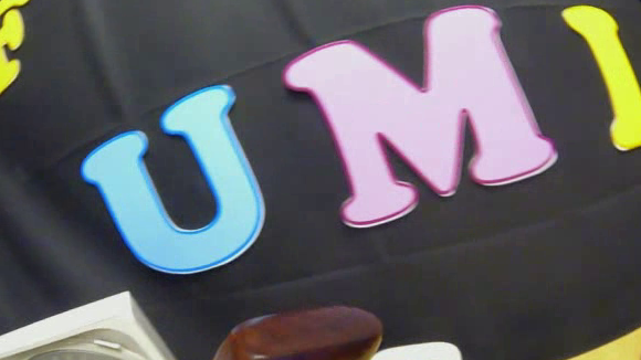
How far back from the lens is the surface at 41,2?
0.487 m
Tell me how far it is between the surface at 100,246 and the surface at 41,2.
0.620 m
Please report the distance between the lens and the surface at 248,278.
0.555 m
the depth at the surface at 368,219?
0.532 m
Estimate the distance from the camera to the surface at 385,181.
0.523 m
Guess how far the surface at 100,246 is from the lens.
0.537 m
please estimate depth for the surface at 113,119
0.521 m
Say the depth of the surface at 363,158.
0.521 m
